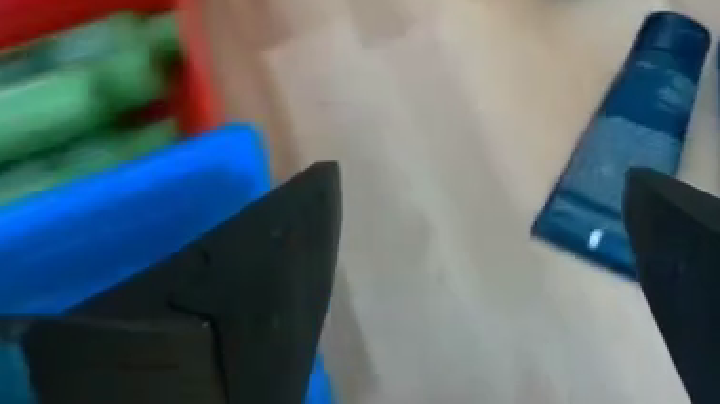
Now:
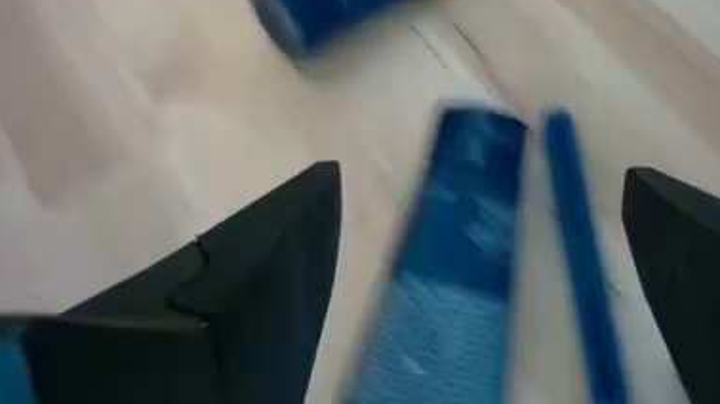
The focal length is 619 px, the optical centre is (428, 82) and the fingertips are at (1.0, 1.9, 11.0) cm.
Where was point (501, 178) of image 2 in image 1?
[690, 63]
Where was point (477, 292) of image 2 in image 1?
[660, 130]
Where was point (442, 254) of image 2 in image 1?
[638, 103]
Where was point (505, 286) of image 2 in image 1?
[682, 132]
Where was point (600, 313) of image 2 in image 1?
out of view
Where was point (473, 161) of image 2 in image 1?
[669, 47]
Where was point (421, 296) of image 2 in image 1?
[617, 127]
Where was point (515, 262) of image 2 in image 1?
[689, 120]
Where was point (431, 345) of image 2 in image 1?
[618, 158]
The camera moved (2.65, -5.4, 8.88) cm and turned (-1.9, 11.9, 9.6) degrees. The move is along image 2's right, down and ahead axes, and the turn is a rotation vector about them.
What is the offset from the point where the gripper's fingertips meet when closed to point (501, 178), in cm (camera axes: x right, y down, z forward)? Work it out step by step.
Same point in image 1: (690, 63)
Lens distortion: small
Without the rotation = (690, 63) rotated by (1.9, -11.9, -9.6) degrees = (542, 14)
Parallax in y = 14 - 178 = -164 px
Pixels from centre = 14 - 82 = -68 px
Depth = (focal length * move down - pixels from centre * move ahead) / parallax = (619 * (-5.4) - (-68) * 8.88) / (-164) = (-3342.6 - (-603.84)) / (-164) = -2738.76 / (-164) = 16.7 cm
Right of the camera = (x - centre x) * depth / focal length = (501 - 428) * 16.7 / 619 = 2.0 cm
Down from the camera = (y - centre y) * depth / focal length = (178 - 82) * 16.7 / 619 = 2.6 cm
From the fingertips = (right, down, depth) - fingertips = (2.0, 2.6, 16.7) - (1.0, 1.9, 11.0) = (1.0, 0.7, 5.7) cm
Between the fingers? no
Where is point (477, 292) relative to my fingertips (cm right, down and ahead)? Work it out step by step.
Same point in image 1: (660, 130)
Lens distortion: small
Without the rotation = (660, 130) rotated by (1.9, -11.9, -9.6) degrees = (525, 81)
Parallax in y = 81 - 292 = -211 px
Pixels from centre = 81 - 82 = -1 px
Depth = (focal length * move down - pixels from centre * move ahead) / parallax = (619 * (-5.4) - (-1) * 8.88) / (-211) = (-3342.6 - (-8.88)) / (-211) = -3333.72 / (-211) = 15.8 cm
Right of the camera = (x - centre x) * depth / focal length = (477 - 428) * 15.8 / 619 = 1.3 cm
Down from the camera = (y - centre y) * depth / focal length = (292 - 82) * 15.8 / 619 = 5.4 cm
From the fingertips = (right, down, depth) - fingertips = (1.3, 5.4, 15.8) - (1.0, 1.9, 11.0) = (0.3, 3.5, 4.8) cm
Between the fingers? no
